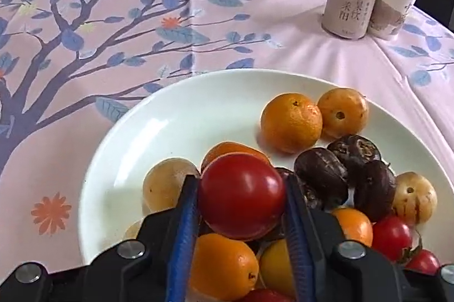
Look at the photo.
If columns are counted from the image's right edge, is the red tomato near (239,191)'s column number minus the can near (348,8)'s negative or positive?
Positive
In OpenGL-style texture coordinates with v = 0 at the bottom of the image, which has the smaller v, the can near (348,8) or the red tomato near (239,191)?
The red tomato
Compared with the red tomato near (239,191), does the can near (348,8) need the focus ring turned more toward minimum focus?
No
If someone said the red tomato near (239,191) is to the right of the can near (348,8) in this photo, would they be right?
No
